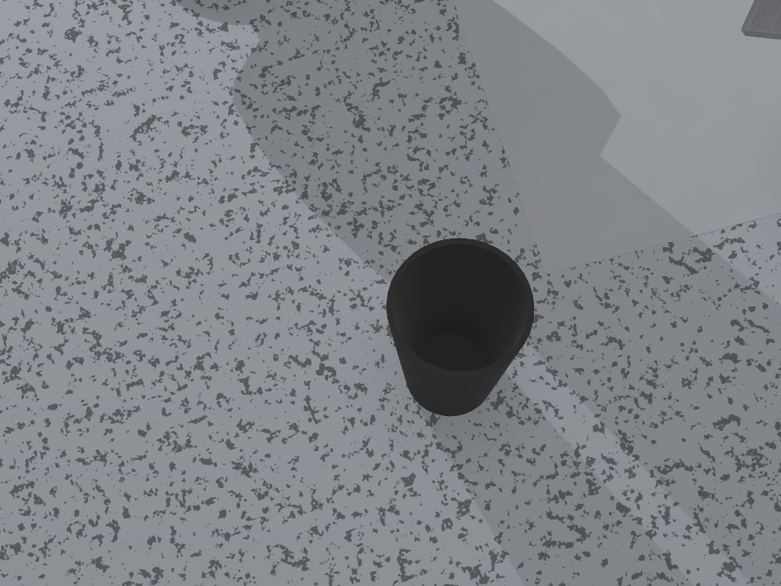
depth to the cup: 711 millimeters
the cup aperture needed: 68 millimeters
